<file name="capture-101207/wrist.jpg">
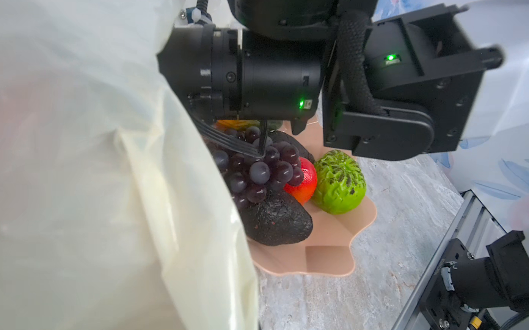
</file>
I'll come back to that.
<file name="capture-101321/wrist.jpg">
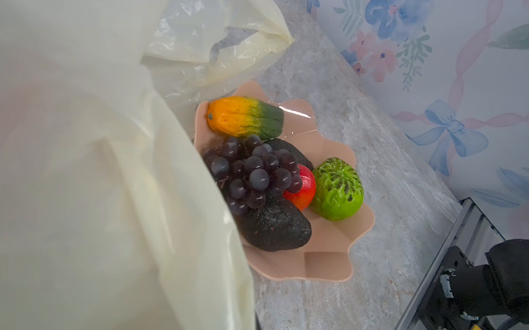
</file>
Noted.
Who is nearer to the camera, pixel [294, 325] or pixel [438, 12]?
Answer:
Pixel [294, 325]
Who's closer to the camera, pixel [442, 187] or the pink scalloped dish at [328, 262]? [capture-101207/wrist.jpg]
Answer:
The pink scalloped dish at [328, 262]
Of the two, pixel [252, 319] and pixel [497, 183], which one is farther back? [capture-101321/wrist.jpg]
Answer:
Pixel [497, 183]
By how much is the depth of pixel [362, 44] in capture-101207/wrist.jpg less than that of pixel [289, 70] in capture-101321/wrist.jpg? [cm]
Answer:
42.4cm
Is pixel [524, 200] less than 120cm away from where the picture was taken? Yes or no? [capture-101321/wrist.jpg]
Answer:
Yes
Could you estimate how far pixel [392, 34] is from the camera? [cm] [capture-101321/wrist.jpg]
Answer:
Approximately 69.5cm
